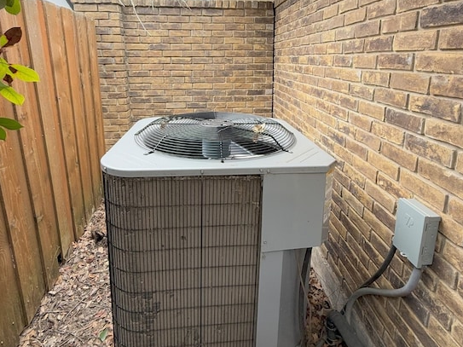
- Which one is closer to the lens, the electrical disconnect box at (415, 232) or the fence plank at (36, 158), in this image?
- The electrical disconnect box is nearer.
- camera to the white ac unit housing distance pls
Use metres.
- It's roughly 1.27 meters from the lens.
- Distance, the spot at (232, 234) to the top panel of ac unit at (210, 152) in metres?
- About 0.29 meters apart.
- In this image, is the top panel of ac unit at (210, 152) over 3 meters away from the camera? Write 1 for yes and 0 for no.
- 0
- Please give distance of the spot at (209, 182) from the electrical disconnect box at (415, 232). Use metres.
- 0.72 meters
